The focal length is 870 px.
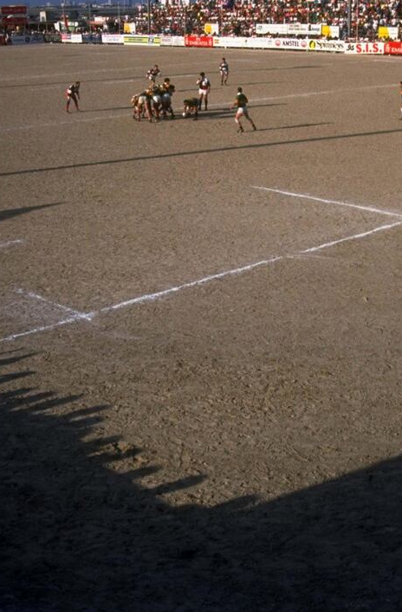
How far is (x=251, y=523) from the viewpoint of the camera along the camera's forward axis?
7.37m

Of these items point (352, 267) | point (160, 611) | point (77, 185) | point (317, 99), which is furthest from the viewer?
point (317, 99)

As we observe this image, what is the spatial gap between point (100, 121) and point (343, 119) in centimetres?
870

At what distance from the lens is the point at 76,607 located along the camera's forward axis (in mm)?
6361

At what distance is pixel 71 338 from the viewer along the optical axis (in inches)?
460

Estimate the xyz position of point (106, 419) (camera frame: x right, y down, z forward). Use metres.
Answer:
(-1.02, 1.22, 9.31)

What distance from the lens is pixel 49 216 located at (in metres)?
18.3

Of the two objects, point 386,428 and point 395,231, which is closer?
point 386,428

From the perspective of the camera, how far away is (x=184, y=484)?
803cm

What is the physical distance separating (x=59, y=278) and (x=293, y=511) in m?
7.74

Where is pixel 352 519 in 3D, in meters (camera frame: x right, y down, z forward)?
(1.30, 1.84, 7.33)

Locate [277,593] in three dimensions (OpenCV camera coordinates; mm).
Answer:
(579, 2177, 6426)

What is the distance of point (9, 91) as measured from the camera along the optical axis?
141 ft

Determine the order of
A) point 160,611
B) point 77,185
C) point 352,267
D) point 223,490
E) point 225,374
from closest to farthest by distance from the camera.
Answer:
point 160,611
point 223,490
point 225,374
point 352,267
point 77,185

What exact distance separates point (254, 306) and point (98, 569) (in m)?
6.38

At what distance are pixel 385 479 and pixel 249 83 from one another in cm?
3800

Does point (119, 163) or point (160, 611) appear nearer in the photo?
point (160, 611)

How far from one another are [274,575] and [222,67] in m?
38.9

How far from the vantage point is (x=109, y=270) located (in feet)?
47.7

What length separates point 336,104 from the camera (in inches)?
1389

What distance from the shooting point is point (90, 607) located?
6.36 m

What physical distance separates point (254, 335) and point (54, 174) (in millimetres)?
12406

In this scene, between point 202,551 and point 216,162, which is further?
point 216,162
